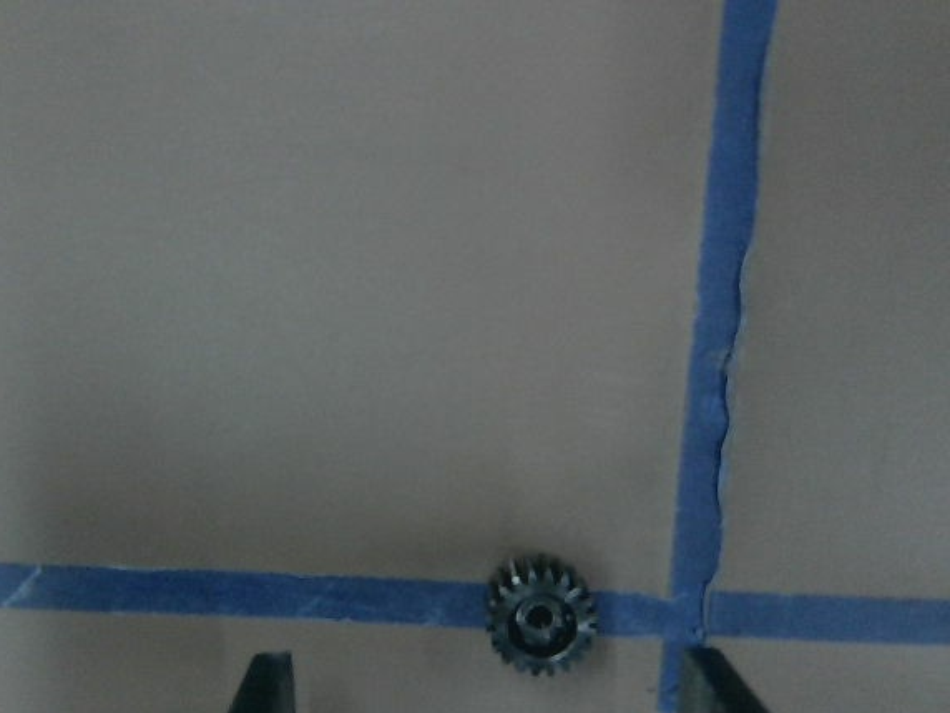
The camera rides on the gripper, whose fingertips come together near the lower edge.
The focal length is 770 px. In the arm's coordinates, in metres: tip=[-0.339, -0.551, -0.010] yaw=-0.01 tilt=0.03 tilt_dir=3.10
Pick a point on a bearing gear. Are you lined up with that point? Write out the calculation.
Bearing gear: pixel (538, 614)
Spot straight below the gripper: (482, 669)
Error right in the image ~ 0.012 m
Error up in the image ~ 0.014 m
Image right, in the arm's axes = (cos(yaw), sin(yaw)) = (cos(-0.01), sin(-0.01)) = (1.000, -0.010)
Image up, in the arm's axes = (-sin(yaw), cos(yaw)) = (0.010, 1.000)
Move = error right * image right + error up * image up = 0.012 * (1.000, -0.010) + 0.014 * (0.010, 1.000) = (0.012, 0.014) m
Target = tip + move = (-0.339, -0.551) + (0.012, 0.014) = (-0.327, -0.537) m
Length of the move = sqrt(0.012**2 + 0.014**2) = 0.018 m
Lined up (within 0.02 m)? 0.018 < 0.02, so yes
